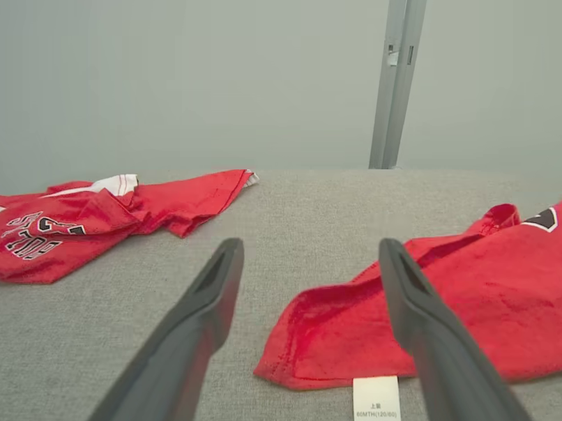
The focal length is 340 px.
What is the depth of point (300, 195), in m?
0.391
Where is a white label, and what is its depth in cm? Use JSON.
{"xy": [376, 390], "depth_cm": 19.4}
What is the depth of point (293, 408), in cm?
19.2
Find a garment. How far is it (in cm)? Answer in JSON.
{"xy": [23, 237], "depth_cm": 27.1}
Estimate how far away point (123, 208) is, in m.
0.291
